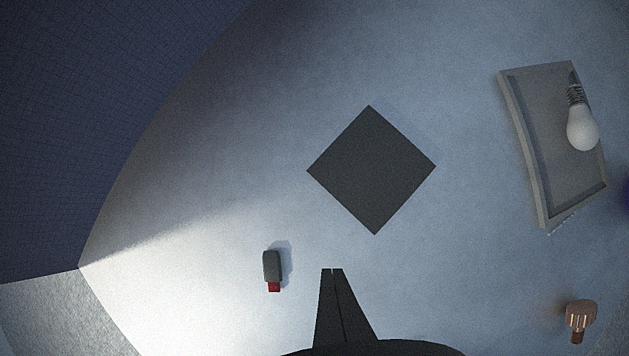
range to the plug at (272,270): 25.9 cm
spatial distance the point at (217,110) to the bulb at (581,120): 42.6 cm
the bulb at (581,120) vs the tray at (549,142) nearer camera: the bulb
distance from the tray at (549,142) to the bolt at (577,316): 21.8 cm
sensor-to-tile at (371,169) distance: 25.3 cm
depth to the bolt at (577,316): 17.6 cm
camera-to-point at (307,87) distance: 27.6 cm
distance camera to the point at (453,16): 25.8 cm
